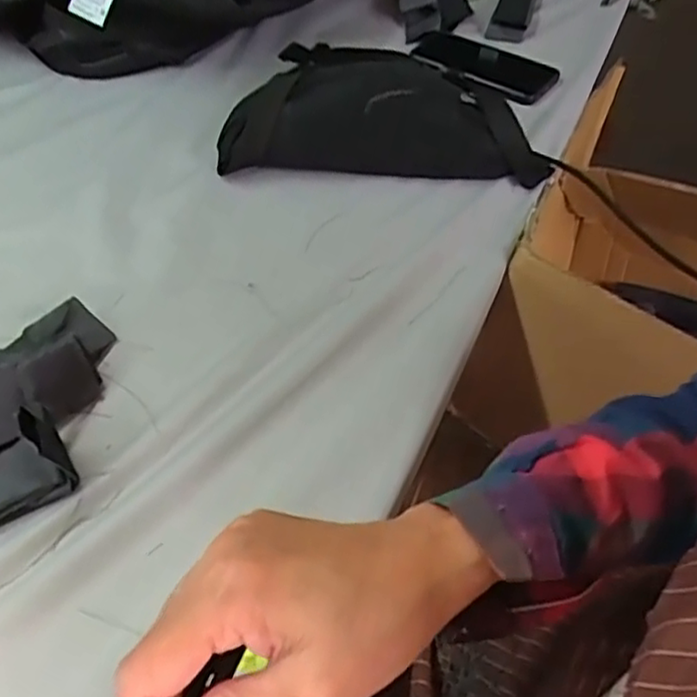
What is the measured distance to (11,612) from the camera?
1.263 feet

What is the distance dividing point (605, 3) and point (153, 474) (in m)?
0.858

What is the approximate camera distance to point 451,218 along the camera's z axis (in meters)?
0.625

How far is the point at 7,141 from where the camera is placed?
2.246ft

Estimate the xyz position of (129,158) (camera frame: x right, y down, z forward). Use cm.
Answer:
(-22.1, -19.2, 67.9)

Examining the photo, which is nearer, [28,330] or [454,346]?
[28,330]

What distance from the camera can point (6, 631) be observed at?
0.378 meters

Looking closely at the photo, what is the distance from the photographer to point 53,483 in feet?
1.398

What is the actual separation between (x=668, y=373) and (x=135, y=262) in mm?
462

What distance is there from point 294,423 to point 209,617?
271 mm

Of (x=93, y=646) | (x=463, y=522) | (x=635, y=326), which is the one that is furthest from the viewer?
(x=635, y=326)

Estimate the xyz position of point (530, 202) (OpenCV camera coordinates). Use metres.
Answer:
(0.170, -0.137, 0.630)

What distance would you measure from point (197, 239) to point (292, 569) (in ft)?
1.379

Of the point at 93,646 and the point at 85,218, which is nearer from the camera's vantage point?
the point at 93,646

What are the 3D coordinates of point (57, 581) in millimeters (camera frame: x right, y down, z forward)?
(-171, 137, 396)

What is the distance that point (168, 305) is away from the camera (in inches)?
21.52

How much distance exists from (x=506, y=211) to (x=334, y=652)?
0.493 metres

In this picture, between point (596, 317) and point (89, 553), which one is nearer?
point (89, 553)

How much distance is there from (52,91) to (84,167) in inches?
5.78

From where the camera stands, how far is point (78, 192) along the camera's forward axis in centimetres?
64.5

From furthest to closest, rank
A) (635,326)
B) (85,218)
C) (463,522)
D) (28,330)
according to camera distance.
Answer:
(85,218), (635,326), (28,330), (463,522)

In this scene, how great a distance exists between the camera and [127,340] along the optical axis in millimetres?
522

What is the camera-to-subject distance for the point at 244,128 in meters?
0.619
